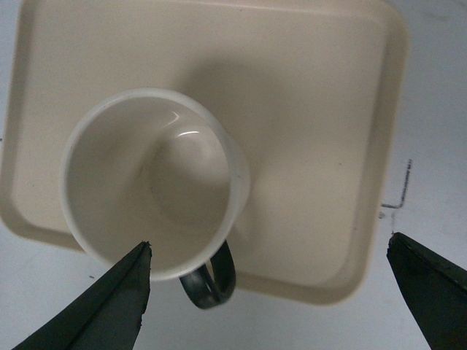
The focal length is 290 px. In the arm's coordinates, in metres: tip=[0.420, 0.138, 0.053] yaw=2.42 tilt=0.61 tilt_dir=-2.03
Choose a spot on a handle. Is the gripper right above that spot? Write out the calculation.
Handle: pixel (210, 282)
Where the gripper would land: (271, 218)
Error right in the picture ~ -0.030 m
Error up in the picture ~ -0.032 m
Picture right, in the arm's axes = (cos(yaw), sin(yaw)) = (cos(2.42), sin(2.42)) = (-0.751, 0.661)
Picture up, in the arm's axes = (-sin(yaw), cos(yaw)) = (-0.661, -0.751)
Move = error right * picture right + error up * picture up = -0.030 * (-0.751, 0.661) + (-0.032) * (-0.661, -0.751) = (0.044, 0.004) m
Target = tip + move = (0.420, 0.138) + (0.044, 0.004) = (0.464, 0.142) m
Length of the move = sqrt(0.044**2 + 0.004**2) = 0.044 m
Lined up (within 0.02 m)? 0.044 >= 0.02, so no
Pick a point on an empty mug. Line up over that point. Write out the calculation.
Empty mug: pixel (157, 183)
Where the gripper would land: (271, 218)
Error right in the picture ~ -0.091 m
Error up in the picture ~ 0.024 m
Picture right, in the arm's axes = (cos(yaw), sin(yaw)) = (cos(2.42), sin(2.42)) = (-0.751, 0.661)
Picture up, in the arm's axes = (-sin(yaw), cos(yaw)) = (-0.661, -0.751)
Move = error right * picture right + error up * picture up = -0.091 * (-0.751, 0.661) + 0.024 * (-0.661, -0.751) = (0.052, -0.078) m
Target = tip + move = (0.420, 0.138) + (0.052, -0.078) = (0.472, 0.060) m
Length of the move = sqrt(0.052**2 + (-0.078)**2) = 0.094 m
Lined up before the move (within 0.02 m)? 0.094 >= 0.02, so no
